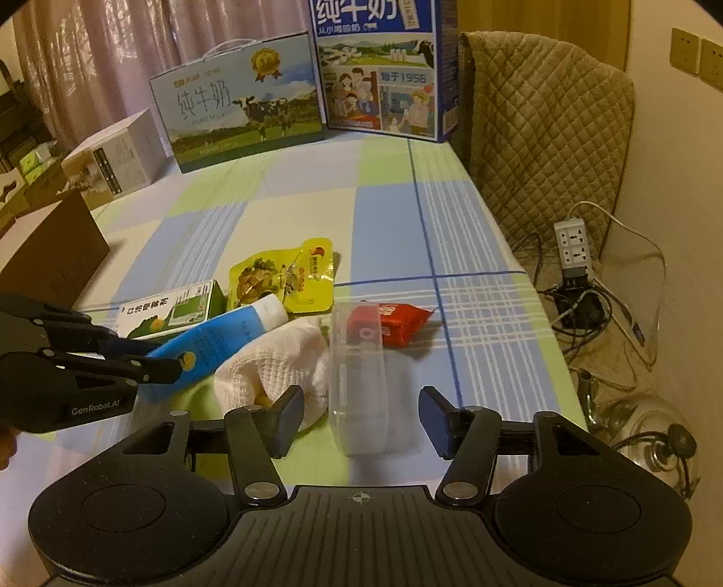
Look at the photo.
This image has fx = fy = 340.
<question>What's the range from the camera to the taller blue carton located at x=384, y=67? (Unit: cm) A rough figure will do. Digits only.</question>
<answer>42</answer>
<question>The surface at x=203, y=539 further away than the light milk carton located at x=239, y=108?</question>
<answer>nope</answer>
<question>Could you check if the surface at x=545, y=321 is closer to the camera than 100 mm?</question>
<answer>nope</answer>
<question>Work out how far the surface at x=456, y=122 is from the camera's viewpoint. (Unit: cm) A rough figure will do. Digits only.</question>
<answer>50</answer>
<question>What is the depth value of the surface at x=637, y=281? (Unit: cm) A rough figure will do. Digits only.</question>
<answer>59</answer>
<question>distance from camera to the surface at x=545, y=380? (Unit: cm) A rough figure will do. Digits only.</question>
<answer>22</answer>
